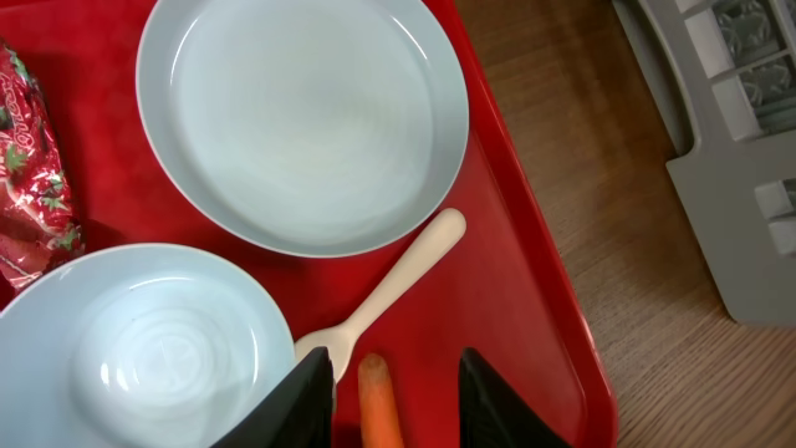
How far forward, along the gripper's axis, is the red tray at pixel [493, 304] from the tips of the jaws in inches?
6.1
If the end effector travels 2 inches straight along where it's pointed, does it stop short of the candy wrapper at pixel [40, 228]? Write 1 for yes and 0 for no.
1
Where is the red tray at pixel [493, 304] left-right relative to the gripper fingers, and how far in inches? Positive means left.
-2.6
